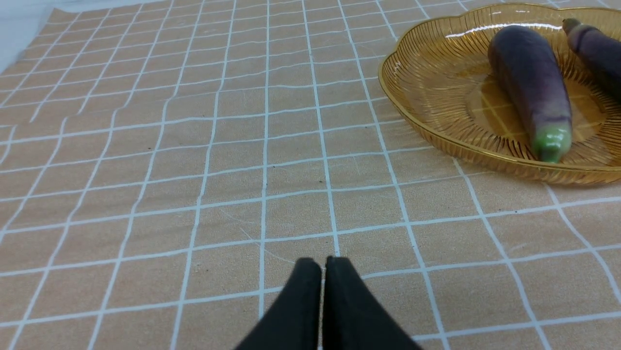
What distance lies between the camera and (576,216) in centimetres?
27.3

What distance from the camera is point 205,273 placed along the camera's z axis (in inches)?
10.88

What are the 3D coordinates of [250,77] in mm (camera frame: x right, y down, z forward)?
(-66, -110, 467)

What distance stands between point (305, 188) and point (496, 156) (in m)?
0.13

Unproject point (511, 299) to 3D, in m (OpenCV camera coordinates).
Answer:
(0.107, 0.064, 0.238)

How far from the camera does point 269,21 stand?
1.884 ft

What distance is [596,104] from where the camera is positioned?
35.8 centimetres

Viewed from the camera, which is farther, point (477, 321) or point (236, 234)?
point (236, 234)

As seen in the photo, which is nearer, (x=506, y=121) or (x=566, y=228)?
(x=566, y=228)

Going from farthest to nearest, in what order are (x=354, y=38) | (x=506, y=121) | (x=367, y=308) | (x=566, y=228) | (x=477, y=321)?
(x=354, y=38) → (x=506, y=121) → (x=566, y=228) → (x=477, y=321) → (x=367, y=308)

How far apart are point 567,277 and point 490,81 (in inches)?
8.48

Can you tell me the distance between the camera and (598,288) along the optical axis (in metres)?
0.24

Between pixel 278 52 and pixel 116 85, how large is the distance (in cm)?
18.2

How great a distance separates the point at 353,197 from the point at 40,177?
266 millimetres

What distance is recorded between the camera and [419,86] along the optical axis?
1.316ft

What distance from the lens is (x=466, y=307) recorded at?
0.781ft

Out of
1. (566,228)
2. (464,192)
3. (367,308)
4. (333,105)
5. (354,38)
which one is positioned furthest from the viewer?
(354,38)

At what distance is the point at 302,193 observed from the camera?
0.32 meters

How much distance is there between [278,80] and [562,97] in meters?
0.26

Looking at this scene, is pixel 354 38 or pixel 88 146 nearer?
pixel 88 146

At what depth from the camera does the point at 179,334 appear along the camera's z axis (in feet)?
0.81

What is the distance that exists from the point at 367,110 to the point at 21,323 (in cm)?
30.0

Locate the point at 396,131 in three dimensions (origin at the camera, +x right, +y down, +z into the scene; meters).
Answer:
(0.070, -0.041, 0.366)
